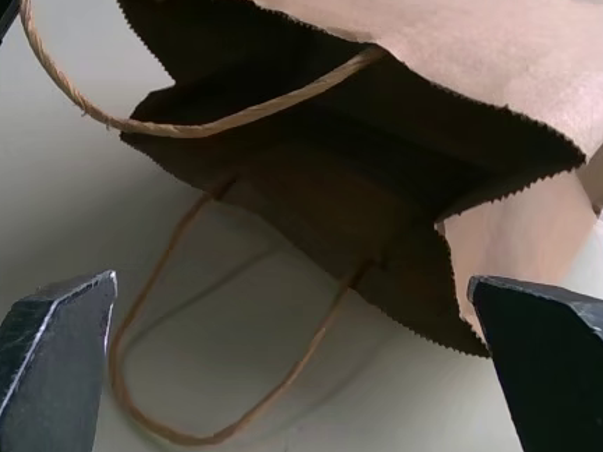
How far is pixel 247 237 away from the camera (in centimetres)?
27.4

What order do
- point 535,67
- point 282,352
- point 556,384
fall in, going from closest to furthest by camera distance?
1. point 556,384
2. point 535,67
3. point 282,352

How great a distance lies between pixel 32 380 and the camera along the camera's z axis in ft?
0.21

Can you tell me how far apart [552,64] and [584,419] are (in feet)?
0.40

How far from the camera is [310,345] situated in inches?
8.97

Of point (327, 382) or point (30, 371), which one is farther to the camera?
point (327, 382)

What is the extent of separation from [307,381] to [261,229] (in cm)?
8.9

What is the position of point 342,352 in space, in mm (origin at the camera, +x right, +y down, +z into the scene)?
(16, 51, 226)

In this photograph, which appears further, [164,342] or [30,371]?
[164,342]

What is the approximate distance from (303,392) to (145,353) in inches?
2.65

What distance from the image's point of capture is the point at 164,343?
8.96 inches

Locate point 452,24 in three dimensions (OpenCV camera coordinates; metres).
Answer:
(0.052, -0.070, 0.197)

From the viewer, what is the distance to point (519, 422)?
91 mm

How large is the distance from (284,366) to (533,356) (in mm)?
145

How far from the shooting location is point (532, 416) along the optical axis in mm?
87

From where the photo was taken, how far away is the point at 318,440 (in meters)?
0.20

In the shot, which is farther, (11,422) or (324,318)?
(324,318)

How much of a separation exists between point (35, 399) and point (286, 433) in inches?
5.92

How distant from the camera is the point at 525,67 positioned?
16.1 cm

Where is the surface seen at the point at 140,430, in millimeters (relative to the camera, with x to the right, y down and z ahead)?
(-60, 76, 199)

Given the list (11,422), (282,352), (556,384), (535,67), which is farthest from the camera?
(282,352)

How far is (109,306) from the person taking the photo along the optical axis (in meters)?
0.10

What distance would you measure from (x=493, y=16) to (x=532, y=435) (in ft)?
0.55
